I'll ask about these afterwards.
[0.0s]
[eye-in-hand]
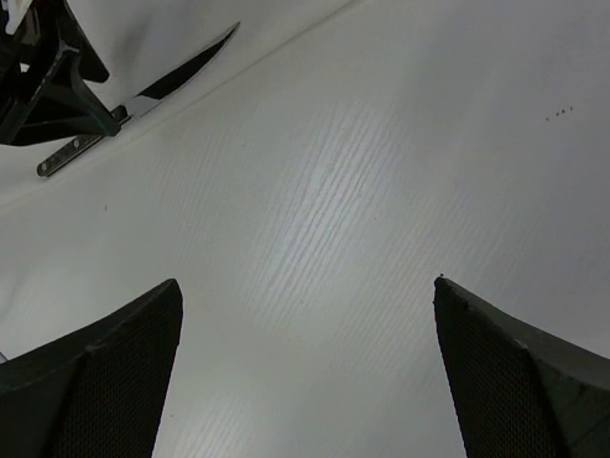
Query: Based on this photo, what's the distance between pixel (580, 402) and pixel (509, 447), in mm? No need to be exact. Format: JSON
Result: {"result_mm": 31}
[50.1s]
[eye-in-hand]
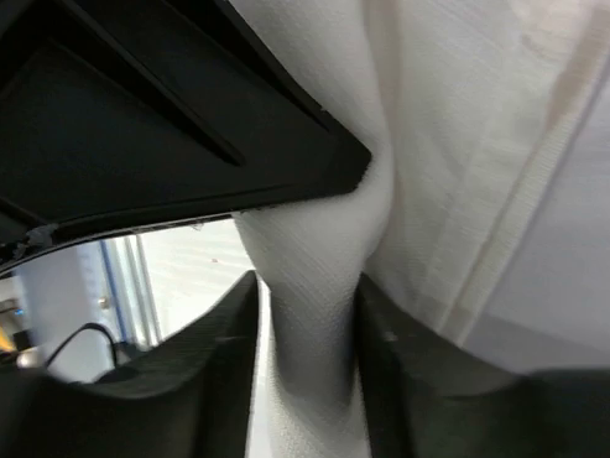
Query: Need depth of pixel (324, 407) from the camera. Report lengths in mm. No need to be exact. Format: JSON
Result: {"result_mm": 136}
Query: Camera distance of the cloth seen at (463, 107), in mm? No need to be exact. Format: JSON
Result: {"result_mm": 111}
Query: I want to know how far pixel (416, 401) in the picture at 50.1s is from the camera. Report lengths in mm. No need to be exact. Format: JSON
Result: {"result_mm": 66}
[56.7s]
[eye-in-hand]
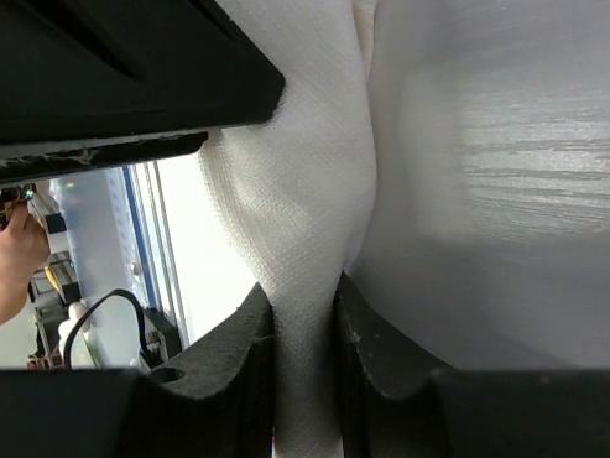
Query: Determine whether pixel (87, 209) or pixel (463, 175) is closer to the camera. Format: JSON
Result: {"result": "pixel (463, 175)"}
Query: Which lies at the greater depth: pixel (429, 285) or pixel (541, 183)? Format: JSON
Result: {"result": "pixel (429, 285)"}
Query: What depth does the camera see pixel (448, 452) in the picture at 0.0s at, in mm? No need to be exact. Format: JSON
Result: {"result_mm": 294}
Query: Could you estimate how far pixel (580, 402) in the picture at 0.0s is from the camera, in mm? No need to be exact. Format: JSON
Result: {"result_mm": 67}
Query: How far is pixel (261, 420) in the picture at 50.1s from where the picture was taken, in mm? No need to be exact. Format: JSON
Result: {"result_mm": 230}
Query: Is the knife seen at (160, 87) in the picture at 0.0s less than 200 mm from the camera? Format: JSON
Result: {"result": false}
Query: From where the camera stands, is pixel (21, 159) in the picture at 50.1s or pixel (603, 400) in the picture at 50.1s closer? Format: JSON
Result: {"result": "pixel (603, 400) in the picture at 50.1s"}
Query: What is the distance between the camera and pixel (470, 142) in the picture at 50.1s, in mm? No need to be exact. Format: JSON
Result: {"result_mm": 112}
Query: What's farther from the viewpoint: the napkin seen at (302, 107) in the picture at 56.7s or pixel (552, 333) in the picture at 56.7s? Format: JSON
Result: {"result": "napkin seen at (302, 107) in the picture at 56.7s"}
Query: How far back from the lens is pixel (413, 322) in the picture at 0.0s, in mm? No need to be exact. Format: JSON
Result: {"result_mm": 297}
